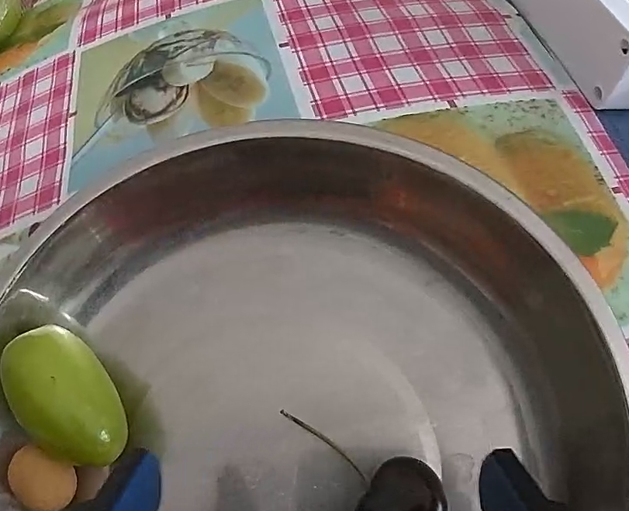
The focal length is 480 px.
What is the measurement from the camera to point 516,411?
0.141m

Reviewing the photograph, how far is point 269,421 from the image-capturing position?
152mm

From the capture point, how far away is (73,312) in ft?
0.546

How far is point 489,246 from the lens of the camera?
15.0 centimetres

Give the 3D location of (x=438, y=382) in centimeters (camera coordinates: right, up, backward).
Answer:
(4.2, -4.2, -15.1)

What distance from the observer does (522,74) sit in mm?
217

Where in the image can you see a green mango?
(61, 395)

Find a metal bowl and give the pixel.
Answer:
(475, 199)

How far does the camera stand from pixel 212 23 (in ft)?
0.820

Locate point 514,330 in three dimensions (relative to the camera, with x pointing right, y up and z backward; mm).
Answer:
(67, -24, -148)

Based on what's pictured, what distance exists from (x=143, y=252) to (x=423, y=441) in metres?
0.123

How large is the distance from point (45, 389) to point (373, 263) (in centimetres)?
12.0

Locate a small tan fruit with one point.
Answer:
[40, 478]

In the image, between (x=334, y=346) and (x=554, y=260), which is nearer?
(x=554, y=260)

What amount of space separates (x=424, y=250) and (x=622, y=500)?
0.106m

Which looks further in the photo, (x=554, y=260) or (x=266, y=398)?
(x=266, y=398)

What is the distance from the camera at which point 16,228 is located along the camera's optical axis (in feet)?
0.655

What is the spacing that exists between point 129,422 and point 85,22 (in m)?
0.266

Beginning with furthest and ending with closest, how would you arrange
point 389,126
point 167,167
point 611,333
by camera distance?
point 389,126
point 167,167
point 611,333

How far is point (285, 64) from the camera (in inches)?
8.98

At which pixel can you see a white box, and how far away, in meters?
[587, 17], 0.189 meters
